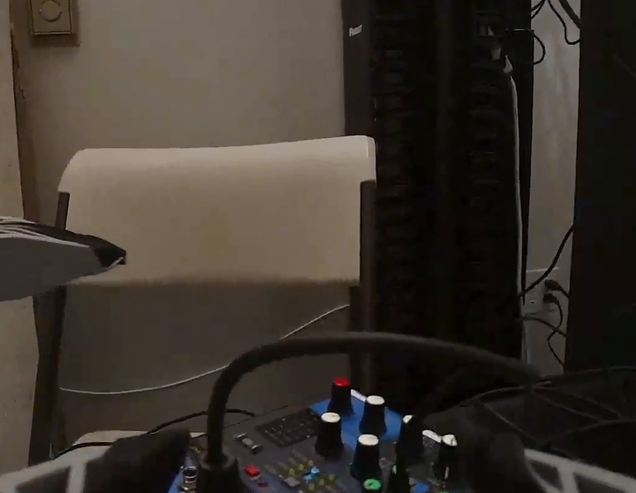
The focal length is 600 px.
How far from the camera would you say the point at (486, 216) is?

The camera is 122.1 cm from the point at (486, 216).

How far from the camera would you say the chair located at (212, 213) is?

The camera is 87.2 cm from the chair located at (212, 213).

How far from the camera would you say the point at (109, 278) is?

The camera is 88.0 cm from the point at (109, 278).

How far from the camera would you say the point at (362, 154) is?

The camera is 84.7 cm from the point at (362, 154).

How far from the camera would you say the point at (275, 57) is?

The camera is 116.8 cm from the point at (275, 57).

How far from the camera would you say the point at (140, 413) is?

The camera is 118.6 cm from the point at (140, 413).

